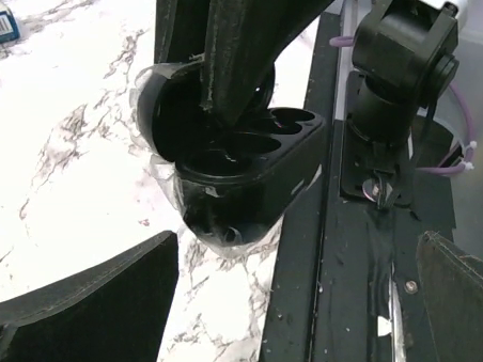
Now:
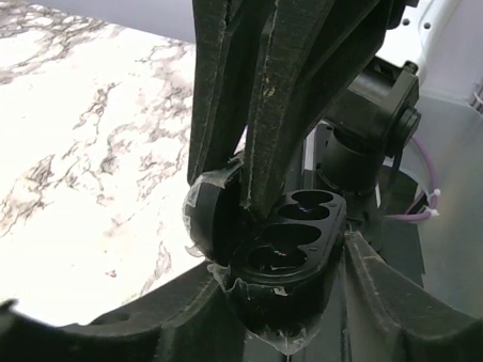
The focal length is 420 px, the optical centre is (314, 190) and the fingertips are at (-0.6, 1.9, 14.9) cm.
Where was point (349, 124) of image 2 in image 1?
[381, 71]
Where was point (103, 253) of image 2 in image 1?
[135, 202]
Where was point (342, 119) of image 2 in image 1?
[374, 66]
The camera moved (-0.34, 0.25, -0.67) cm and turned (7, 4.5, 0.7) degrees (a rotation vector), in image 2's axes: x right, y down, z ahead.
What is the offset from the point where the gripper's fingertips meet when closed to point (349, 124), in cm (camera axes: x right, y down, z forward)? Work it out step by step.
In image 1: (381, 71)
Lens distortion: small
Without the rotation = (381, 71) rotated by (-7, -4.5, -0.7) degrees = (345, 125)
Disparity in x = 345 − 349 = -4 px, too small to triangulate
Depth by eye ≈ 37.2 cm
Right of the camera = (x − centre x) × depth / focal length = (349 − 314) × 37.2 / 420 = 3.1 cm
Down from the camera = (y − centre y) × depth / focal length = (124 − 190) × 37.2 / 420 = -5.8 cm
From the fingertips = (right, down, depth) − fingertips = (3.1, -5.8, 37.2) − (-0.6, 1.9, 14.9) = (3.7, -7.7, 22.3) cm
Between the fingers? no
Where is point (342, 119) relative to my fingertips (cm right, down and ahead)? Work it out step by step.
In image 1: (374, 66)
Lens distortion: small
Without the rotation = (374, 66) rotated by (-7, -4.5, -0.7) degrees = (338, 120)
Disparity in x = 338 − 342 = -4 px, too small to triangulate
Depth by eye ≈ 37.3 cm
Right of the camera = (x − centre x) × depth / focal length = (342 − 314) × 37.3 / 420 = 2.5 cm
Down from the camera = (y − centre y) × depth / focal length = (119 − 190) × 37.3 / 420 = -6.3 cm
From the fingertips = (right, down, depth) − fingertips = (2.5, -6.3, 37.3) − (-0.6, 1.9, 14.9) = (3.1, -8.2, 22.4) cm
Between the fingers? no
